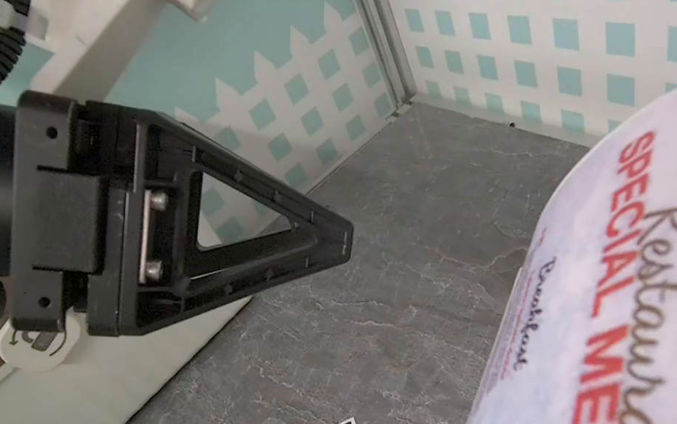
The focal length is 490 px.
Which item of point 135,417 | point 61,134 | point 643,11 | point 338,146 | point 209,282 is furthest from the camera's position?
point 338,146

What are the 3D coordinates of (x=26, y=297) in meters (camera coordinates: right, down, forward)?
(-0.087, 0.024, 0.150)

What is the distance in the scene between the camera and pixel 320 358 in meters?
0.454

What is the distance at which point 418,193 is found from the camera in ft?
1.877

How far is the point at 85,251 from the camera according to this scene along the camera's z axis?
0.496ft

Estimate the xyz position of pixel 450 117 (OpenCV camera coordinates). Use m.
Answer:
(0.152, -0.114, 0.657)

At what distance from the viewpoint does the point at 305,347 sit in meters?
0.472

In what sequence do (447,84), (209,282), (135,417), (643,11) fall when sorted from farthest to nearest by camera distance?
(447,84)
(135,417)
(643,11)
(209,282)

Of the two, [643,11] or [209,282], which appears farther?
[643,11]

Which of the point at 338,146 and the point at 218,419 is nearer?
the point at 218,419

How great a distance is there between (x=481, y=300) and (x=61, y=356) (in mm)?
354

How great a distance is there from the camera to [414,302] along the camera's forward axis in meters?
0.454

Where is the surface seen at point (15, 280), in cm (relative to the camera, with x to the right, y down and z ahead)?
(-9.0, 1.9, 15.0)

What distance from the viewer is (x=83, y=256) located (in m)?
0.151

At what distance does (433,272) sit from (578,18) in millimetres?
276

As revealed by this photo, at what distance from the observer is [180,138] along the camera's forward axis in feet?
0.543

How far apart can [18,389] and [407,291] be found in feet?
1.094

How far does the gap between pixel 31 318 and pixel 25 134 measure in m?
0.048

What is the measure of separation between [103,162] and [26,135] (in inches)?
0.85

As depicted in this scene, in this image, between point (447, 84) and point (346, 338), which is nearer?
point (346, 338)

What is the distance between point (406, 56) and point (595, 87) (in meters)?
0.309

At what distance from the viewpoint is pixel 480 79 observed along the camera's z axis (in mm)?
649

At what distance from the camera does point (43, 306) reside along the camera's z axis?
0.152 meters
